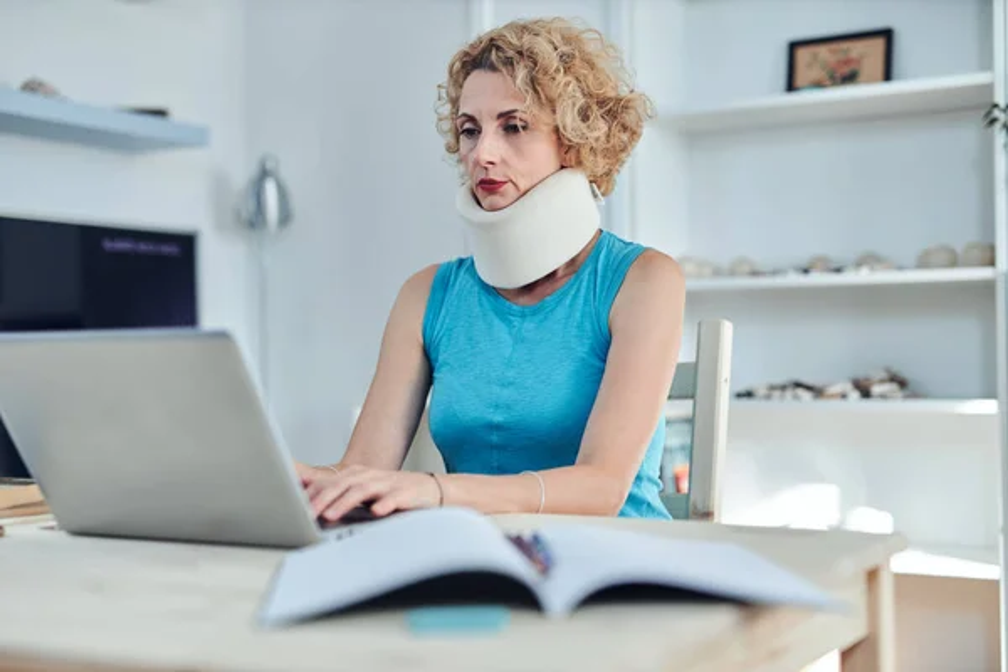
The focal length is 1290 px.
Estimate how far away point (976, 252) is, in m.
3.01
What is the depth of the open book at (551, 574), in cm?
73.8
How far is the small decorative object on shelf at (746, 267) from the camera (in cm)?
332.0
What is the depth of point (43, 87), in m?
3.26
